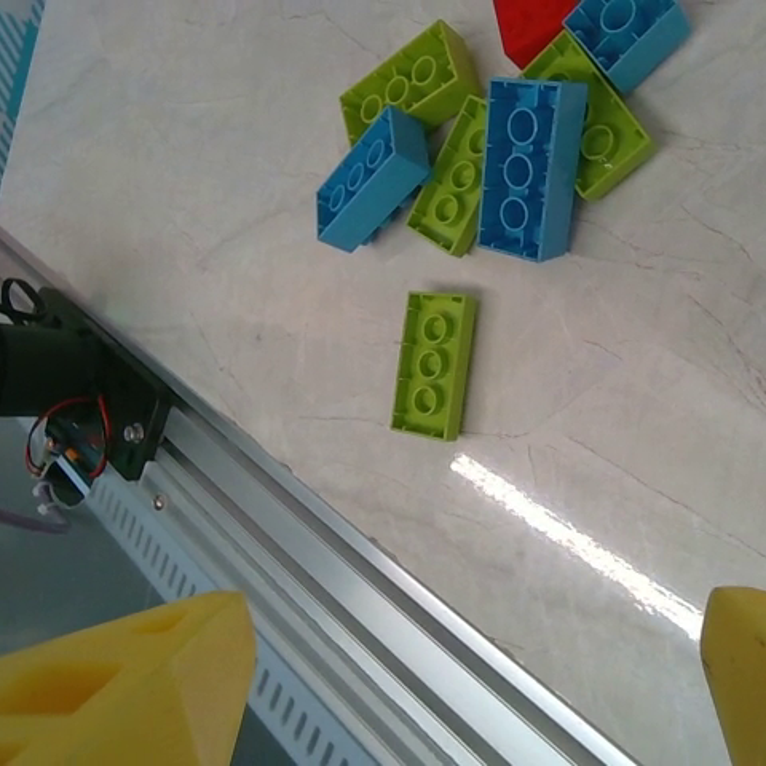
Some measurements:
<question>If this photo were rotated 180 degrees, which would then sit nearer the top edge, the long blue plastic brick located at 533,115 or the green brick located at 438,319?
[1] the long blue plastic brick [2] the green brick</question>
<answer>2</answer>
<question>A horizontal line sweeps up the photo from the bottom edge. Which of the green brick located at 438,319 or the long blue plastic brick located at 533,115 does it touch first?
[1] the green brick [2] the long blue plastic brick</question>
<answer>1</answer>
